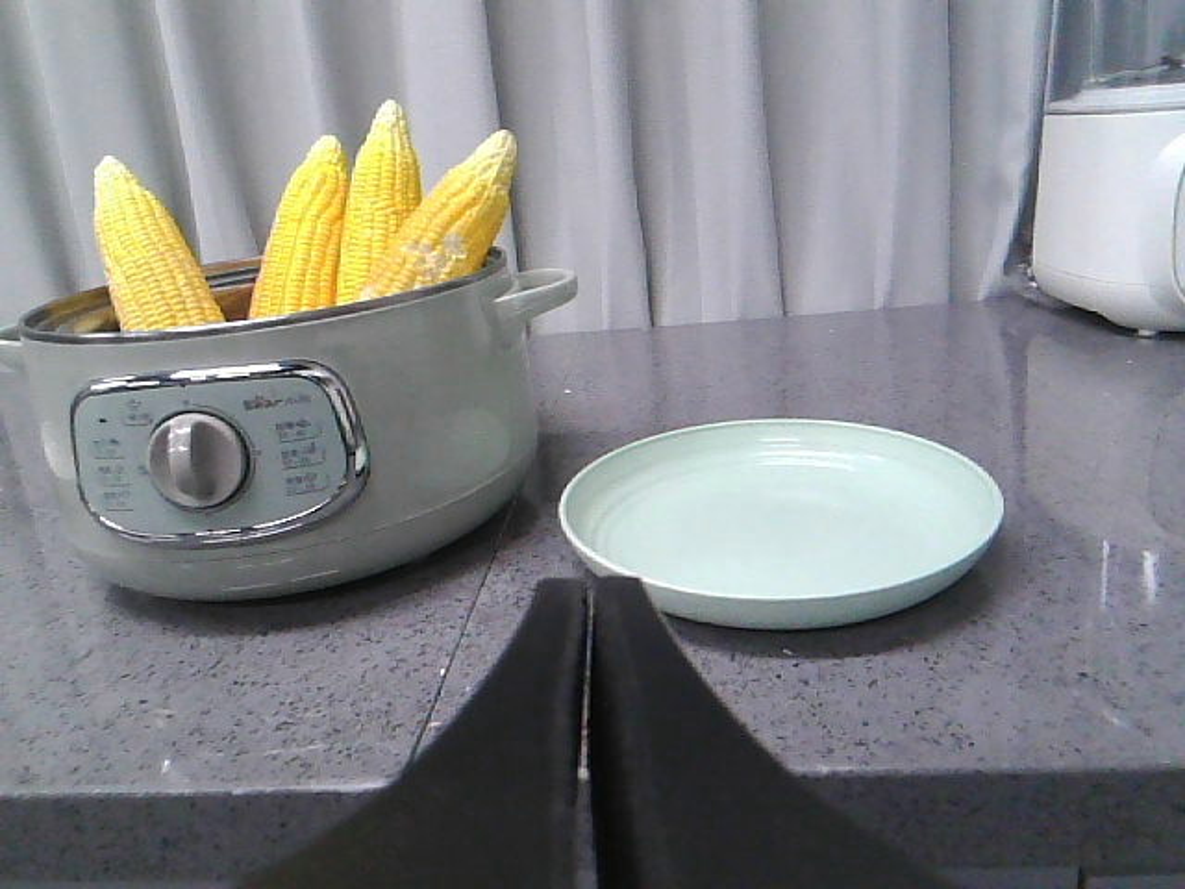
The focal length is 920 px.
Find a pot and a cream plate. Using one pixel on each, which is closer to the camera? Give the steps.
Pot: at (261, 458), depth ≈ 37.6 cm
Cream plate: at (750, 523), depth ≈ 44.6 cm
Comparison: 37.6 < 44.6
Closer: pot
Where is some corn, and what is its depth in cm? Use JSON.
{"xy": [158, 287], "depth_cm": 48.7}
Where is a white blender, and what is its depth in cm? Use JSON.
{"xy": [1108, 226], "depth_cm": 68.8}
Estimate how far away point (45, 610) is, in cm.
45.0
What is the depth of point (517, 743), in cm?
7.8
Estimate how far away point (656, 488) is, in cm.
48.6
